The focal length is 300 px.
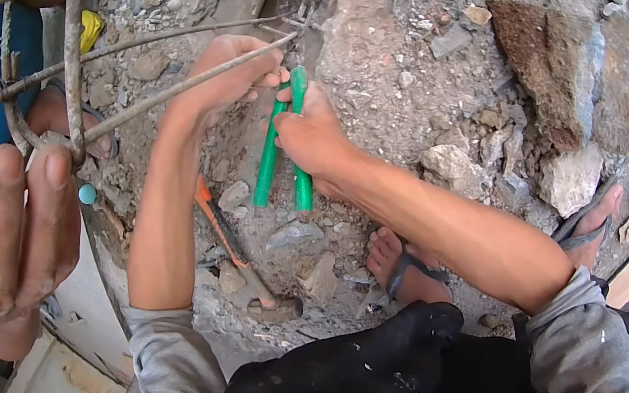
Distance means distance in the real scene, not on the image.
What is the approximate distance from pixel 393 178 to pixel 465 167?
13.7cm

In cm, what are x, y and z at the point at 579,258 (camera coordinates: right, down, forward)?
(39.3, 9.4, 31.0)

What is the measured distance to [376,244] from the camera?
431 mm

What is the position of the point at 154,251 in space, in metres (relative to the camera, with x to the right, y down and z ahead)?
(-0.162, 0.056, 0.271)

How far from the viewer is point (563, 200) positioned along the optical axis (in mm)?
289

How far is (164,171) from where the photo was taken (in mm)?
263

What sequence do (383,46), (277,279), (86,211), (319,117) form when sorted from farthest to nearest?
(86,211)
(277,279)
(383,46)
(319,117)

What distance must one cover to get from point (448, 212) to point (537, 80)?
173 mm

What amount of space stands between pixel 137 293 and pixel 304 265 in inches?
11.42

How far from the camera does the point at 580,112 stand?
203 mm

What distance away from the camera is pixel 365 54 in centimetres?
31.6

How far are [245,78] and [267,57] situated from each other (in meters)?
0.042

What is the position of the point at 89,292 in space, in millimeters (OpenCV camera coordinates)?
(-1179, 506, 1189)

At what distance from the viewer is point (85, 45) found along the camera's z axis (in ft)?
1.314

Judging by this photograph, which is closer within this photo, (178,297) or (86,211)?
(178,297)

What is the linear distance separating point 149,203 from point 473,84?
37.4 cm

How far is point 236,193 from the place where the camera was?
1.607 feet

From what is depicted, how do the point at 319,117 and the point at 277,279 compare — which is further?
the point at 277,279

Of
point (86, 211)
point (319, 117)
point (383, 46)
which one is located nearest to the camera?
point (319, 117)

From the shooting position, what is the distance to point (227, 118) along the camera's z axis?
0.531m

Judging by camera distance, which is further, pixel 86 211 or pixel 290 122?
pixel 86 211

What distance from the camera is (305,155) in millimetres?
267

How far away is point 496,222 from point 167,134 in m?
0.306
